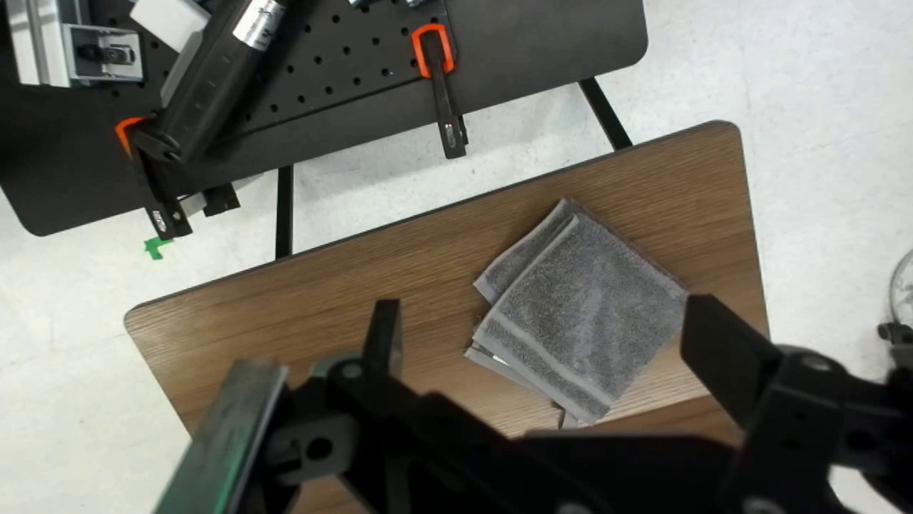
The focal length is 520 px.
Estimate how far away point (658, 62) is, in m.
1.075
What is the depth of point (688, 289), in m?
0.527
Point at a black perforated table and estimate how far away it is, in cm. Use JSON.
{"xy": [334, 72], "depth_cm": 45.9}
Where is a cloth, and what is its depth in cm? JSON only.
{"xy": [589, 310], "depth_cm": 52.5}
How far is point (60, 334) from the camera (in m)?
1.366
